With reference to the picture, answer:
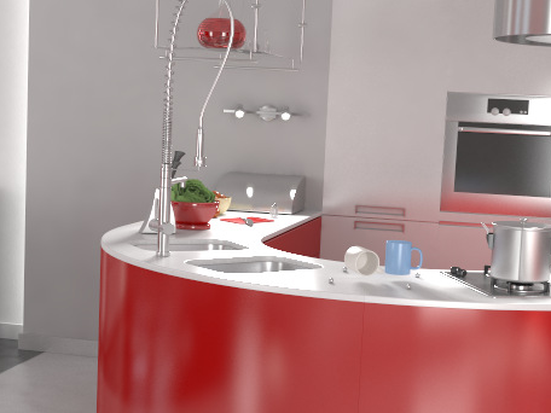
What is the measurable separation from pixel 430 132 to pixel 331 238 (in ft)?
2.43

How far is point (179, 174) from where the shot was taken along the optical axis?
18.6 feet

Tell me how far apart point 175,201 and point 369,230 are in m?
1.38

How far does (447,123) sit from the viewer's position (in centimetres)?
532

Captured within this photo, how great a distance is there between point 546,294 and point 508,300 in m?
0.17

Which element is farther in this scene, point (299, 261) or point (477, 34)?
point (477, 34)

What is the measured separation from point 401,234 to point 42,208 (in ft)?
6.44

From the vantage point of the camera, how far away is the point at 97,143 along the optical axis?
18.9 ft

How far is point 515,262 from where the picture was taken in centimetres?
315

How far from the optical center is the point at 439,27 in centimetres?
529

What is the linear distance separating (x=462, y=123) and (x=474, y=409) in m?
2.50

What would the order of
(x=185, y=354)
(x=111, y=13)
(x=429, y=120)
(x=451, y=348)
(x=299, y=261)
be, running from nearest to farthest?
(x=451, y=348)
(x=185, y=354)
(x=299, y=261)
(x=429, y=120)
(x=111, y=13)

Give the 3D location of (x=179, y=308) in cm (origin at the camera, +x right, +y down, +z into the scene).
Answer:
(-30, 32, 335)

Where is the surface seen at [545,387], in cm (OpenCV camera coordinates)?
(78, 52, 306)

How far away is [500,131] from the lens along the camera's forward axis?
522 centimetres

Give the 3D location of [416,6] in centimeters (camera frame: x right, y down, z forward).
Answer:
(70, -99, 531)

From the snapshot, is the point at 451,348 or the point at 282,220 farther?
the point at 282,220

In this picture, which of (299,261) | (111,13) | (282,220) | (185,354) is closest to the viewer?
(185,354)

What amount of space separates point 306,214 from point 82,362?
4.84ft

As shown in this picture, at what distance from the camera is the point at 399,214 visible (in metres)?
5.42

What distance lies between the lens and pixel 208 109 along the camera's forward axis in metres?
5.60

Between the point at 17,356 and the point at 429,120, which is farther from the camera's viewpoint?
the point at 17,356

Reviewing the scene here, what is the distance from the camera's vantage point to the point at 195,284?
3.30 m
